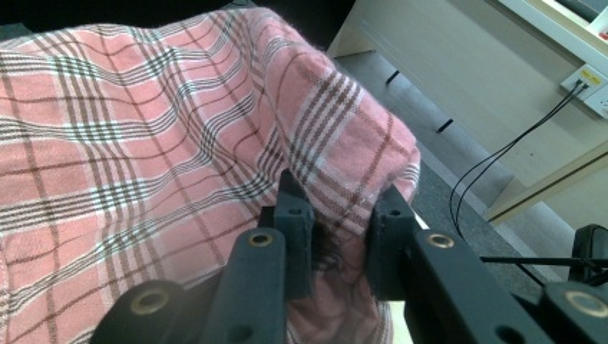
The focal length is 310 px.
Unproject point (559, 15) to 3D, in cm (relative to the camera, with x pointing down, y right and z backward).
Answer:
(-49.0, 80.3, -97.0)

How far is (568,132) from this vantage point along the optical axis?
109.0 centimetres

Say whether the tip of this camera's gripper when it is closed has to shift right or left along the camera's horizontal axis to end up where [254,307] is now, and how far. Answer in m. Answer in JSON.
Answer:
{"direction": "left", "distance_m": 0.017}

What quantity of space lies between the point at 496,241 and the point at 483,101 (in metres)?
0.611

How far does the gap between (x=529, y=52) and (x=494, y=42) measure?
125mm

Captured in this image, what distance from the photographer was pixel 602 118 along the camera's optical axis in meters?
1.005

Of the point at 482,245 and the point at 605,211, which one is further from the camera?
the point at 482,245

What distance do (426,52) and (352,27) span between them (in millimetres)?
438

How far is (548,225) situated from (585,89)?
2.490 feet

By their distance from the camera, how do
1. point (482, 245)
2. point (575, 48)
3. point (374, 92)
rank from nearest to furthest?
point (575, 48) → point (482, 245) → point (374, 92)

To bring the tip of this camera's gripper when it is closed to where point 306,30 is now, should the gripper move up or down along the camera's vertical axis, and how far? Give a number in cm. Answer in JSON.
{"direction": "up", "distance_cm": 60.0}

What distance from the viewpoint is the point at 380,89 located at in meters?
1.761

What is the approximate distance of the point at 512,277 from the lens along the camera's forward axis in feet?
4.002

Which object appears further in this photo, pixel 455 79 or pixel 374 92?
pixel 374 92

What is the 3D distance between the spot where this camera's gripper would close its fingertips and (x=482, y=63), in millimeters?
1362

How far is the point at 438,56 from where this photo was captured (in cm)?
133.1

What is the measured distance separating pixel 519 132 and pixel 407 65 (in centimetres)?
55.4

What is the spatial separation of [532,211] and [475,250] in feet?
1.518

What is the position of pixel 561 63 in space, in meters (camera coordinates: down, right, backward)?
(-0.358, 0.856, -1.027)

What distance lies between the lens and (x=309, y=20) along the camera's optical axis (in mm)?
1270

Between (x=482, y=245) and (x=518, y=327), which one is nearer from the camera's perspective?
(x=518, y=327)

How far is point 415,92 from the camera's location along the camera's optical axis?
1.835m

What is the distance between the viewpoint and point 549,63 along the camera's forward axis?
105.0 cm

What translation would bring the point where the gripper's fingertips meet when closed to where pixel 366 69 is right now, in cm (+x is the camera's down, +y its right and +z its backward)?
(-60.2, 35.8, -170.4)

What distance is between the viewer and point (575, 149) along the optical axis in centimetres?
109.4

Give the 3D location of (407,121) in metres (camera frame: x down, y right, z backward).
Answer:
(-0.272, 0.563, -1.678)

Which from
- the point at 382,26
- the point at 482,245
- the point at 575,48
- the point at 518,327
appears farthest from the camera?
the point at 382,26
